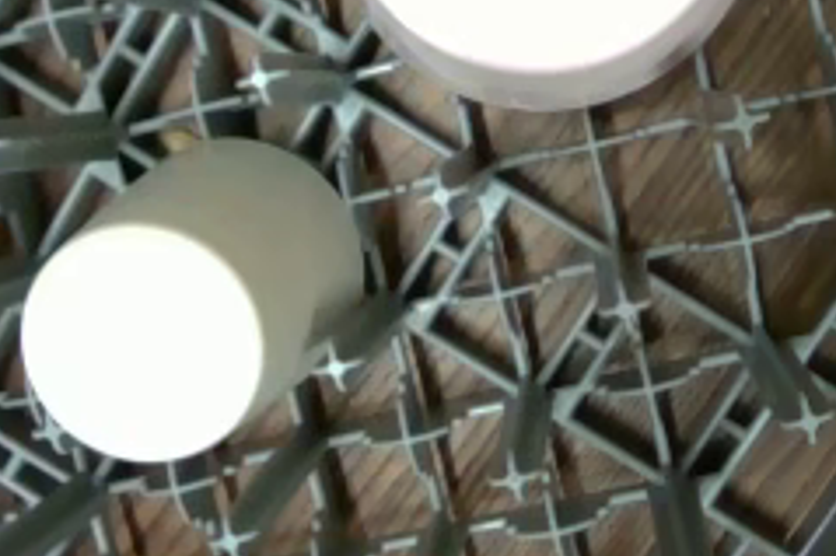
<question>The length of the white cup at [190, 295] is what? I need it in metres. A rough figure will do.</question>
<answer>0.10 metres, roughly.</answer>
